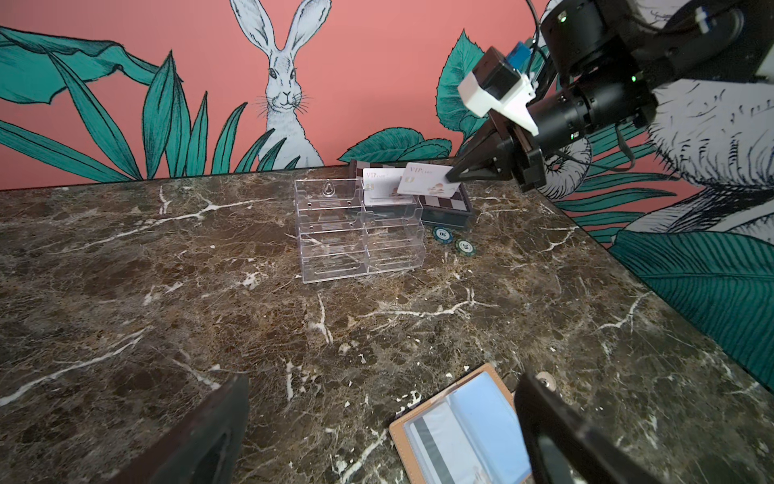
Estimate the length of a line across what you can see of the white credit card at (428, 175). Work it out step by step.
Physical size ≈ 4.4 cm
Edge pixels: (427, 195), (430, 164)
Size in pixels = √((430 - 427)² + (195 - 164)²) = 31 px
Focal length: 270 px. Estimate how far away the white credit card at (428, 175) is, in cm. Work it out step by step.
Distance from the camera = focal length · physical size / size in pixels = 270 · 4.4 / 31 = 38.3 cm
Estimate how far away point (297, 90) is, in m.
0.515
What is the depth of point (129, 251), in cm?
37.5
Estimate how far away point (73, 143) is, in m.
0.423
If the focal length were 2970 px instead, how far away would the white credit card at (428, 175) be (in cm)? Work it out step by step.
Distance from the camera = focal length · physical size / size in pixels = 2970 · 4.4 / 31 = 421.5 cm
